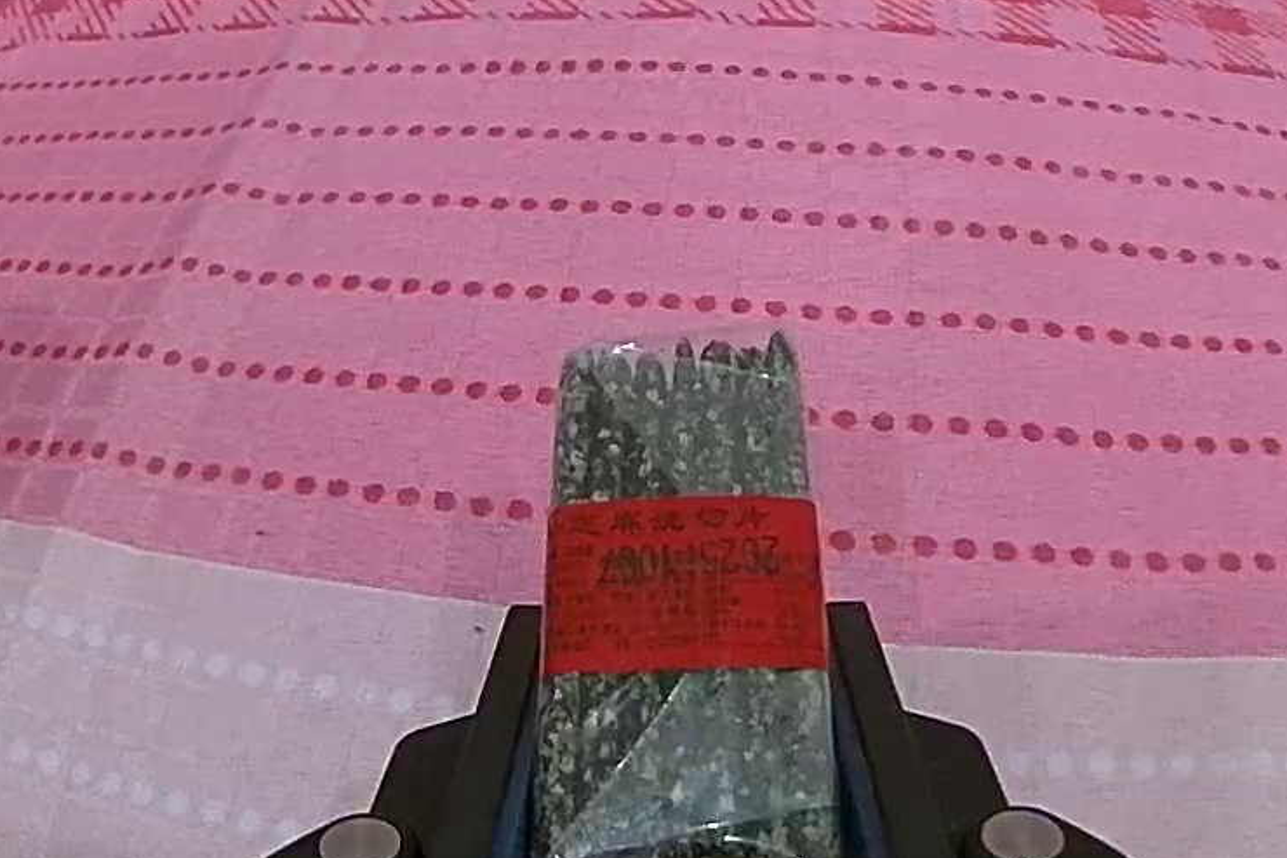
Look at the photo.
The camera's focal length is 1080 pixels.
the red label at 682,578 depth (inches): 4
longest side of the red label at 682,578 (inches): 1
